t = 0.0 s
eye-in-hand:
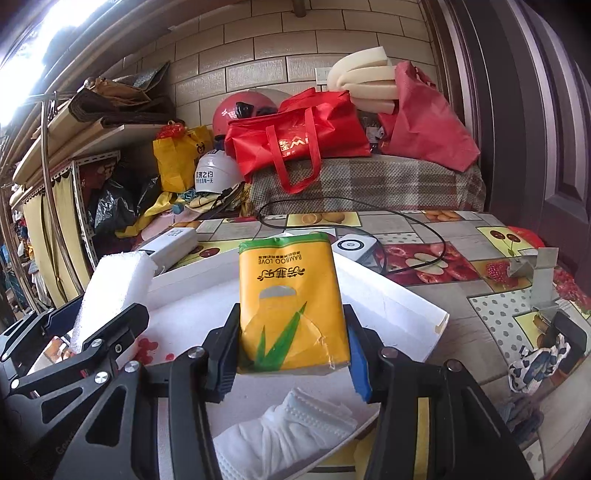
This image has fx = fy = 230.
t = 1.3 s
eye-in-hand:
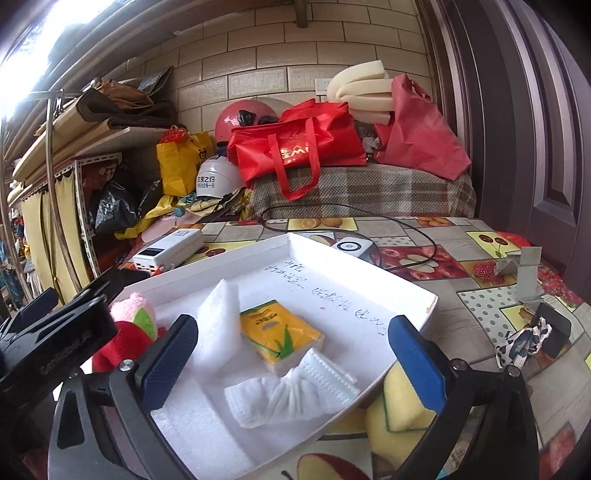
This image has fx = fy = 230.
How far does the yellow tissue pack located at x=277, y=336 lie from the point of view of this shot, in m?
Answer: Approx. 0.175 meters
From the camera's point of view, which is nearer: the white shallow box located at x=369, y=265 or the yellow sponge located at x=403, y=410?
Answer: The yellow sponge
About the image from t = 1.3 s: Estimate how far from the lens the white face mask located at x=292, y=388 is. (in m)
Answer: Approx. 0.129 meters
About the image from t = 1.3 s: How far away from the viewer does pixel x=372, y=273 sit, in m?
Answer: Approx. 0.246 meters
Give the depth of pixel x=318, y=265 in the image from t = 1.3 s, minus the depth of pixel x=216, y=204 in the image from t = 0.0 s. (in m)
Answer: -0.369 meters
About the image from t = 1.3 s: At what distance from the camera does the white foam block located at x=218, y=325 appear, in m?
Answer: Approx. 0.163 meters
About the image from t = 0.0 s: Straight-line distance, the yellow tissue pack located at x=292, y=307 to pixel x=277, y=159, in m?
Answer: Approx. 0.528 meters
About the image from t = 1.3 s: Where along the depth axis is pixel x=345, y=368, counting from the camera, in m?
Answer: Approx. 0.172 meters
